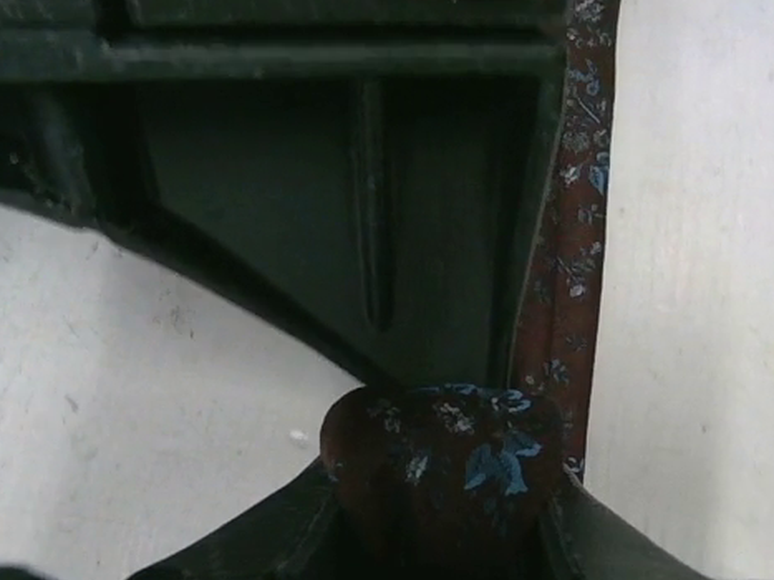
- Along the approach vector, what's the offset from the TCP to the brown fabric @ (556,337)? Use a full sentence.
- Ignoring sideways offset, the brown fabric @ (556,337) is ahead of the fingertips along the gripper's pointing direction by 0.9 inches.
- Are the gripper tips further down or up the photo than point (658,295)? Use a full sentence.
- The gripper tips are further down in the photo.
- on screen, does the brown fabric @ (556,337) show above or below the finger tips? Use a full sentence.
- In the picture, the brown fabric @ (556,337) is above the finger tips.
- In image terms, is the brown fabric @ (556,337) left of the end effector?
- no
